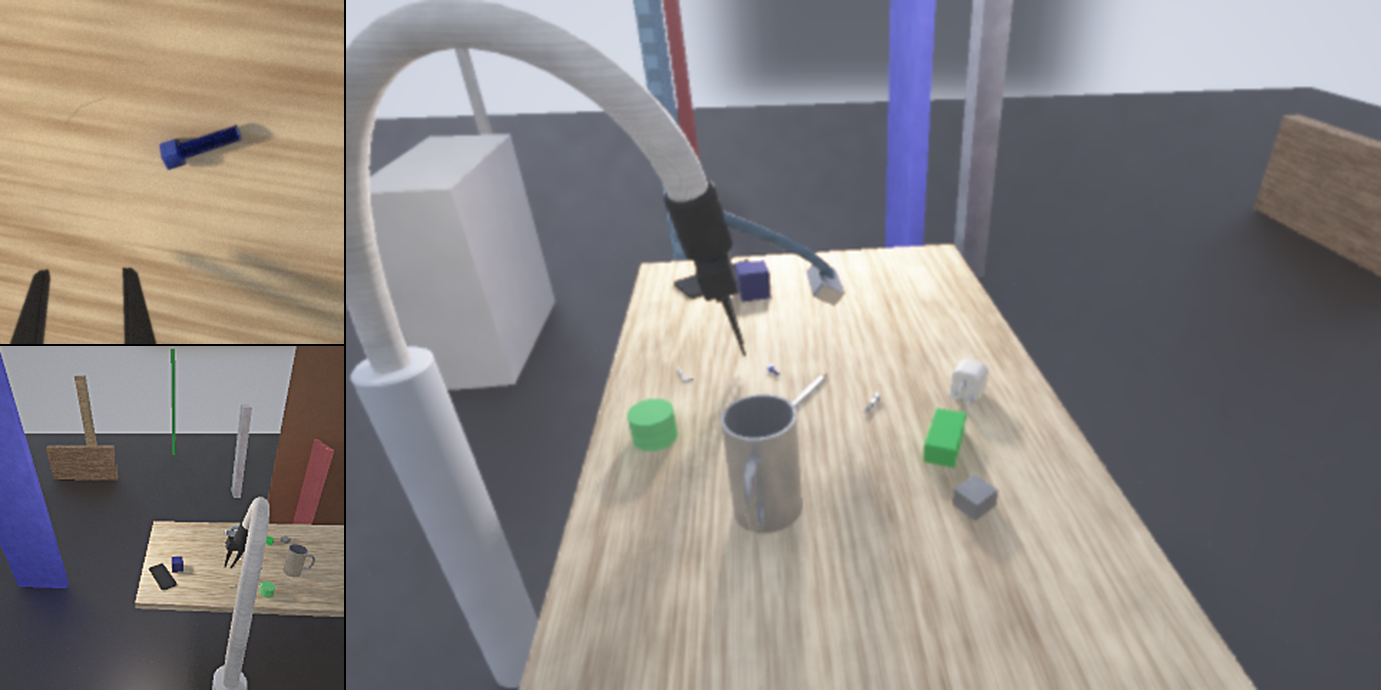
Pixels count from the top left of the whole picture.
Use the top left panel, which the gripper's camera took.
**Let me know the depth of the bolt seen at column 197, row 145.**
As far as I can tell, the bolt seen at column 197, row 145 is 120 mm from the camera.

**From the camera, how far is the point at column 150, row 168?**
The point at column 150, row 168 lies at roughly 133 mm from the camera.

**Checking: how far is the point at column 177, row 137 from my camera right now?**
Measured from the camera, the point at column 177, row 137 is 126 mm away.

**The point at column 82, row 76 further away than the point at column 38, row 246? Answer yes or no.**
No.

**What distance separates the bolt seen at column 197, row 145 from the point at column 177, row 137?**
Going straight from the bolt seen at column 197, row 145 to the point at column 177, row 137 covers 8 mm.

